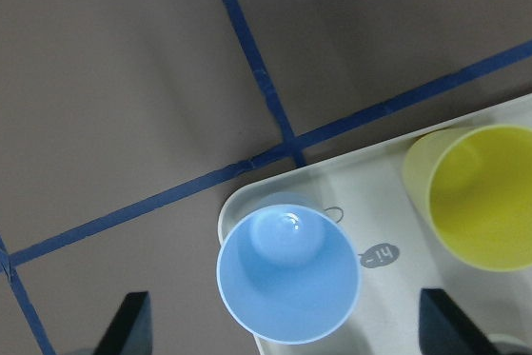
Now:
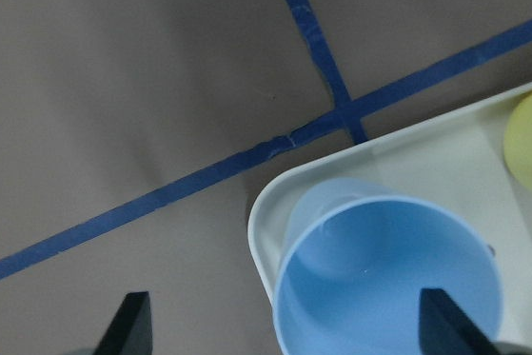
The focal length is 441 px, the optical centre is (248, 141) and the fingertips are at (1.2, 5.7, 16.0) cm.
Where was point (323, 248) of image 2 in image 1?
[271, 240]
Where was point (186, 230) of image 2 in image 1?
[175, 225]
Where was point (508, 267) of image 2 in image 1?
[410, 264]
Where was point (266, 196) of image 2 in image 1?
[231, 202]
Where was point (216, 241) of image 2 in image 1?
[196, 233]
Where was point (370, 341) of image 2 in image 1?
[292, 304]
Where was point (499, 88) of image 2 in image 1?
[400, 131]
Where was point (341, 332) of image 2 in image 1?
[274, 298]
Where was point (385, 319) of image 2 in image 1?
[306, 291]
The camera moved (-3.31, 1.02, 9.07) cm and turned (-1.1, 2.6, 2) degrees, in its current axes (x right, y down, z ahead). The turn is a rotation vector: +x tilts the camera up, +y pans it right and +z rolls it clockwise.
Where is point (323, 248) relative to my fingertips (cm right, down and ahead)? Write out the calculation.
In image 1: (271, 240)
Lens distortion: small
With the camera's turn undone = (271, 240) rotated by (1.1, -2.6, -2) degrees = (254, 230)
Shift in x = 254 - 323 = -69 px
Pixels from centre = 254 - 248 = 6 px
Depth = (focal length × move right - pixels from centre × move ahead) / shift = (441 × (-3.31) - 6 × 9.07) / (-69) = (-1459.71 - 54.42) / (-69) = -1514.13 / (-69) = 21.9 cm
Right of the camera = (x - centre x) × depth / focal length = (323 - 248) × 21.9 / 441 = 3.7 cm
Down from the camera = (y - centre y) × depth / focal length = (248 - 141) × 21.9 / 441 = 5.3 cm
Offset = (right, down, depth) - fingertips = (3.7, 5.3, 21.9) - (1.2, 5.7, 16.0) = (2.5, -0.4, 5.9) cm
Between the fingers? no
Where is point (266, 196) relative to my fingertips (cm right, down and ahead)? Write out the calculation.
In image 1: (231, 202)
Lens distortion: small
With the camera's turn undone = (231, 202) rotated by (1.1, -2.6, -2) degrees = (213, 194)
Shift in x = 213 - 266 = -53 px
Pixels from centre = 213 - 248 = -35 px
Depth = (focal length × move right - pixels from centre × move ahead) / shift = (441 × (-3.31) - (-35) × 9.07) / (-53) = (-1459.71 - (-317.45)) / (-53) = -1142.26 / (-53) = 21.6 cm
Right of the camera = (x - centre x) × depth / focal length = (266 - 248) × 21.6 / 441 = 0.9 cm
Down from the camera = (y - centre y) × depth / focal length = (196 - 141) × 21.6 / 441 = 2.7 cm
Offset = (right, down, depth) - fingertips = (0.9, 2.7, 21.6) - (1.2, 5.7, 16.0) = (-0.3, -3.0, 5.6) cm
Between the fingers? no
